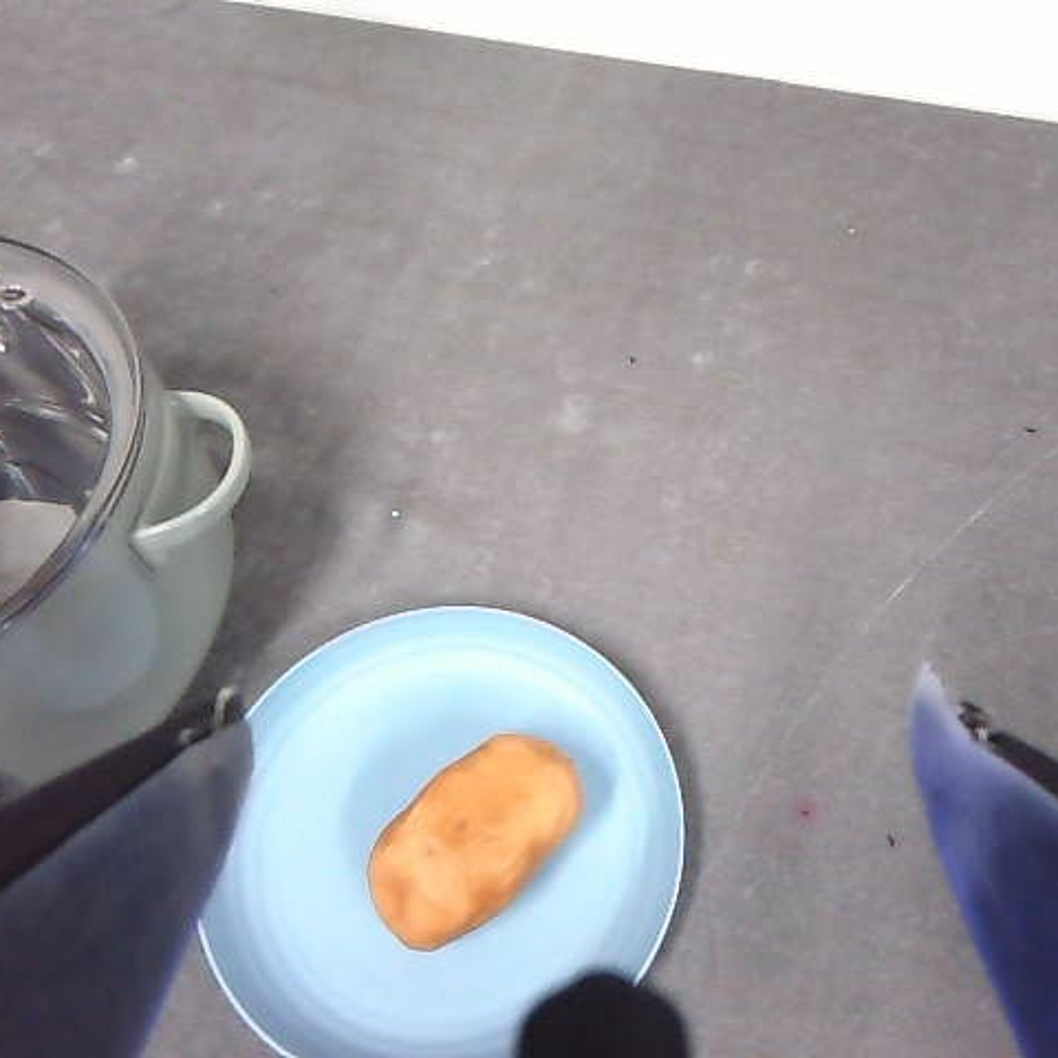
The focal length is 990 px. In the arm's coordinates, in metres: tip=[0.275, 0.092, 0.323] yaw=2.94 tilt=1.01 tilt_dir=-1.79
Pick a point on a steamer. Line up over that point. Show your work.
Steamer: pixel (106, 618)
Where the gripper would land: below the picture
Gap right in the picture ≈ -0.174 m
Gap up in the picture ≈ 0.138 m
Picture right, in the arm's axes = (cos(yaw), sin(yaw)) = (cos(2.94), sin(2.94)) = (-0.980, 0.200)
Picture up, in the arm's axes = (-sin(yaw), cos(yaw)) = (-0.200, -0.980)
Move = gap right × picture right + gap up × picture up = -0.174 × (-0.980, 0.200) + 0.138 × (-0.200, -0.980) = (0.143, -0.170) m
Target = tip + move = (0.275, 0.092) + (0.143, -0.170) = (0.418, -0.078) m
Length of the move = √(0.143² + (-0.170)²) = 0.222 m
Lined up to begin with (within 0.02 m)? 0.222 ≥ 0.02, so no
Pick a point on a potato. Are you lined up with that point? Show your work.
Potato: pixel (474, 840)
Where the gripper would land: below the picture
Gap right in the picture ≈ -0.032 m
Gap up in the picture ≈ 0.068 m
Picture right, in the arm's axes = (cos(yaw), sin(yaw)) = (cos(2.94), sin(2.94)) = (-0.980, 0.200)
Picture up, in the arm's axes = (-sin(yaw), cos(yaw)) = (-0.200, -0.980)
Move = gap right × picture right + gap up × picture up = -0.032 × (-0.980, 0.200) + 0.068 × (-0.200, -0.980) = (0.018, -0.073) m
Target = tip + move = (0.275, 0.092) + (0.018, -0.073) = (0.293, 0.019) m
Length of the move = √(0.018² + (-0.073)²) = 0.075 m
Lined up (within 0.02 m)? 0.075 ≥ 0.02, so no
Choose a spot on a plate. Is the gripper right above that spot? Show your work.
Plate: pixel (327, 752)
Where the gripper would land: below the picture
Gap right in the picture ≈ -0.104 m
Gap up in the picture ≈ 0.123 m
Picture right, in the arm's axes = (cos(yaw), sin(yaw)) = (cos(2.94), sin(2.94)) = (-0.980, 0.200)
Picture up, in the arm's axes = (-sin(yaw), cos(yaw)) = (-0.200, -0.980)
Move = gap right × picture right + gap up × picture up = -0.104 × (-0.980, 0.200) + 0.123 × (-0.200, -0.980) = (0.077, -0.141) m
Target = tip + move = (0.275, 0.092) + (0.077, -0.141) = (0.352, -0.049) m
Length of the move = √(0.077² + (-0.141)²) = 0.161 m
Lined up (within 0.02 m)? 0.161 ≥ 0.02, so no
